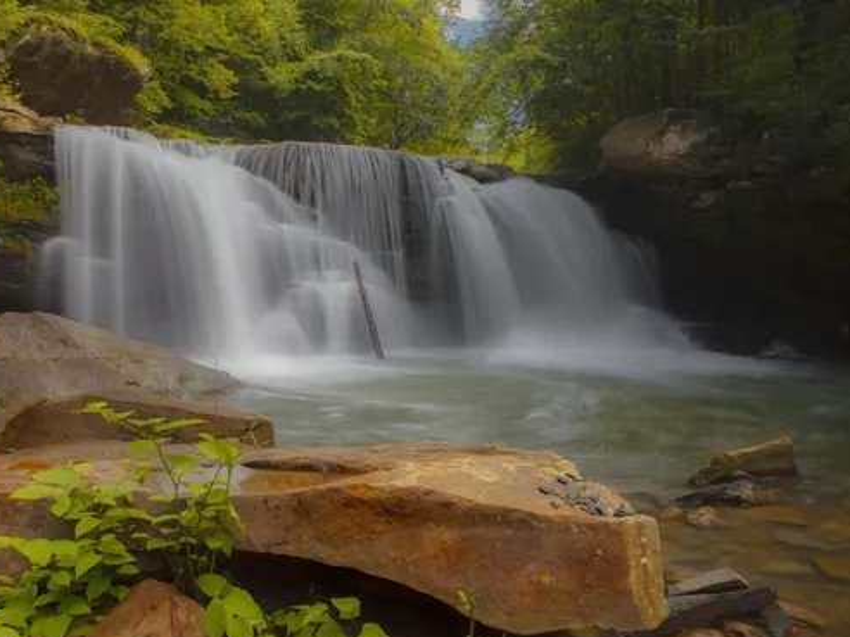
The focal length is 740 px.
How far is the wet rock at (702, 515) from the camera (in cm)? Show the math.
Opposite edges: (685, 519), (717, 514)
Physical span ≈ 19.1 cm
Apparent span = √((717 - 685)² + (519 - 514)²) = 32 px
Distance from the camera = focal length × physical span / apparent span = 740 × 19.1 / 32 = 441.7 cm
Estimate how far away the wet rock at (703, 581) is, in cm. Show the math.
Opposite edges: (666, 591), (745, 580)
Physical span ≈ 33.2 cm
Apparent span = √((745 - 666)² + (591 - 580)²) = 80 px
Distance from the camera = focal length × physical span / apparent span = 740 × 33.2 / 80 = 307.1 cm
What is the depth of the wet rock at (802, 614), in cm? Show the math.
Opposite edges: (780, 606), (826, 621)
Physical span ≈ 20.2 cm
Apparent span = √((826 - 780)² + (621 - 606)²) = 48 px
Distance from the camera = focal length × physical span / apparent span = 740 × 20.2 / 48 = 311.4 cm
